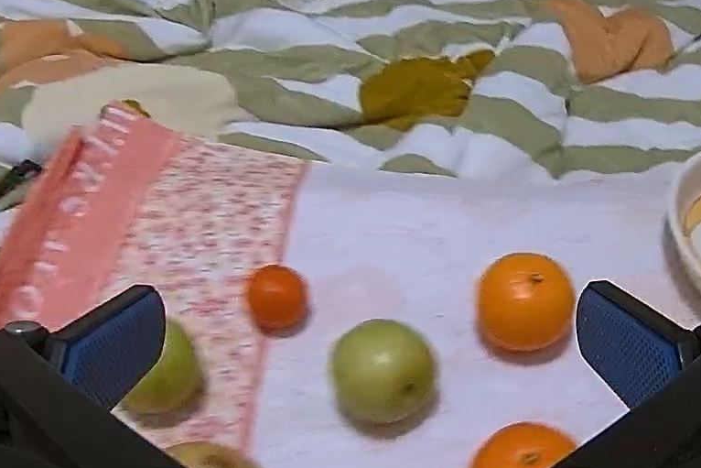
Query: I'd like to know the width of the small tangerine. Report lengths in millimeters. No need to be exact.
Result: About 37 mm.
Query: Camera-wise, the green apple or the rumpled green-striped floral quilt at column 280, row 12, which is closer?
Result: The green apple.
Query: Please tell me the depth of the small tangerine as seen from the camera. Report lengths in millimeters. No need to be exact.
Result: About 378 mm.
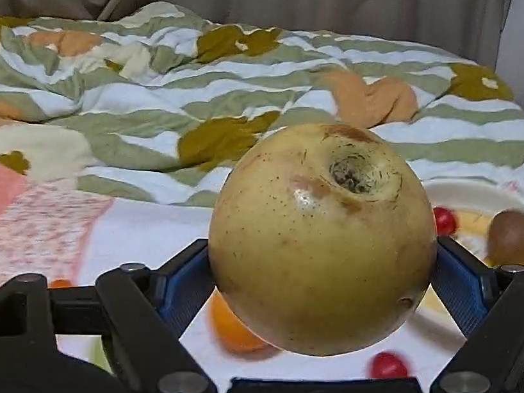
Query: I'd like to know the width of the large yellow apple. Report lengths in millimeters. No need to be exact.
Result: About 64 mm.
Query: Camera-wise, the large yellow apple or the red cherry tomato, which is closer?
Result: The large yellow apple.
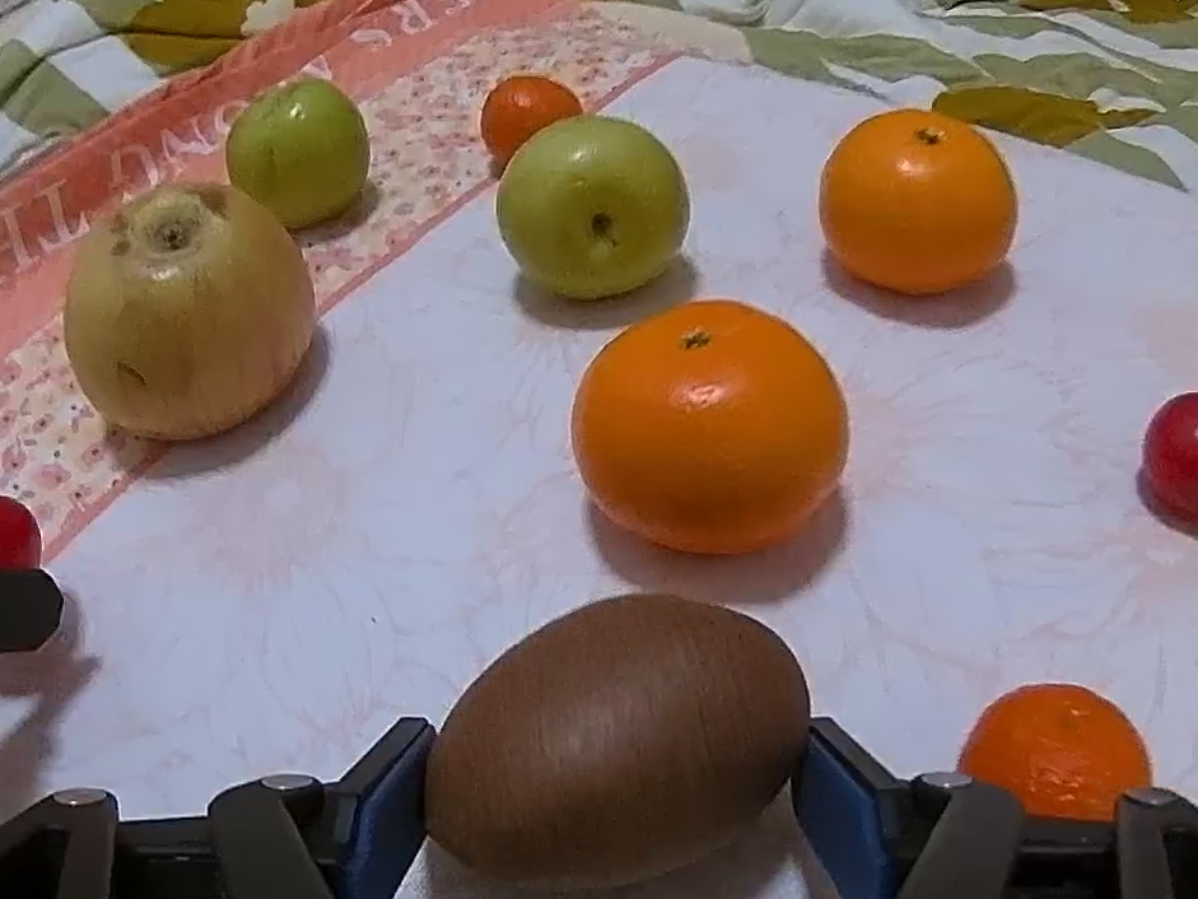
Query: I'd like to know the width of the brown kiwi. Report lengths in millimeters. No need to be exact.
Result: About 53 mm.
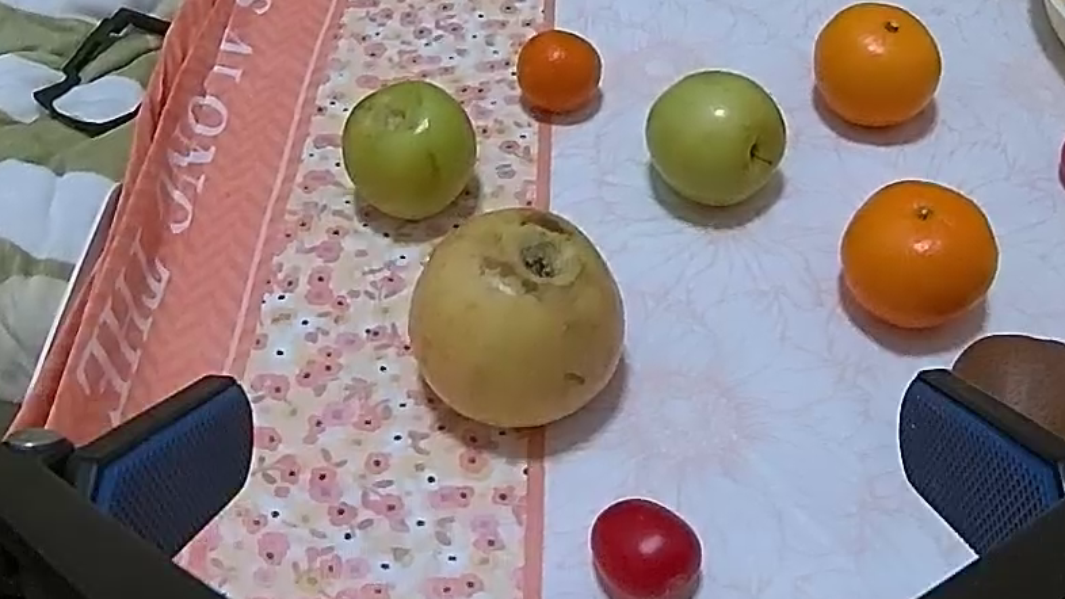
Query: I'd like to know the width of the pear. Report lengths in millimeters. No need to be exact.
Result: About 68 mm.
